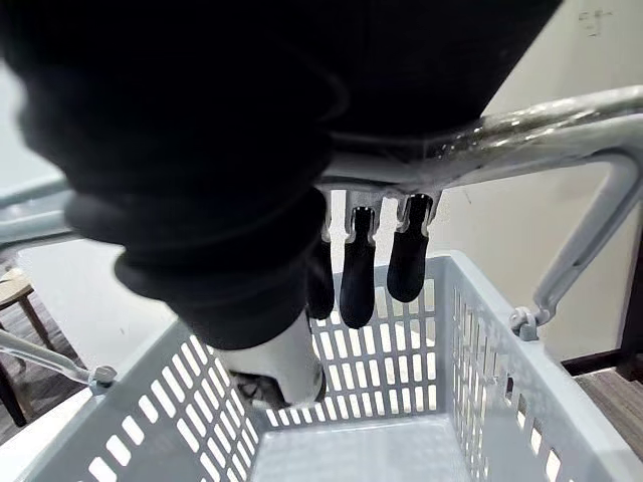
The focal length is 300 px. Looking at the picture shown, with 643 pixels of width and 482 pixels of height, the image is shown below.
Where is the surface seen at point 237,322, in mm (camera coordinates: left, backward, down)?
(18, -71, 16)

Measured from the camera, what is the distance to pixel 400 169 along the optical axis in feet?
0.23

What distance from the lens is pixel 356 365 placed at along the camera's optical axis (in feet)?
1.09

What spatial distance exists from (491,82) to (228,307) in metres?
0.07

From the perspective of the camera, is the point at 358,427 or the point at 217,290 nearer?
the point at 217,290

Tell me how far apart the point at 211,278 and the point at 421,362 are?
0.32 m

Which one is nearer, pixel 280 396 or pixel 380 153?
pixel 380 153

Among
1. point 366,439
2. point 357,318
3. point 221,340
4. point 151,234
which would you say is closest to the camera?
point 151,234

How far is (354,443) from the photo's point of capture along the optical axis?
13.09 inches

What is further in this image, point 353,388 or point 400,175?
point 353,388

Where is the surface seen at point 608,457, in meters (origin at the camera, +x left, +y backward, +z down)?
(-0.092, -0.091, 0.064)

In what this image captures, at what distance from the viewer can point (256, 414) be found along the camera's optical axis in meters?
0.35

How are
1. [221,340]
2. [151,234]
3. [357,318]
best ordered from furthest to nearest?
[357,318] → [221,340] → [151,234]

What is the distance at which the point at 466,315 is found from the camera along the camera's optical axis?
227 millimetres

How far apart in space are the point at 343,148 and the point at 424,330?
27.4cm

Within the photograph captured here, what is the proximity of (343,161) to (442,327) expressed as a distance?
0.27 meters

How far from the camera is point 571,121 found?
6.6 cm

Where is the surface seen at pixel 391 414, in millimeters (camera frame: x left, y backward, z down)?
(-88, -344, 183)

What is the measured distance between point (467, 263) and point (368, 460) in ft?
0.75

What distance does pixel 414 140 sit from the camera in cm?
6.9

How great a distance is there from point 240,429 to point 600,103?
35.9 cm

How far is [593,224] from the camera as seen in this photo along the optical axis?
0.09 metres

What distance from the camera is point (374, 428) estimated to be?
1.121 feet
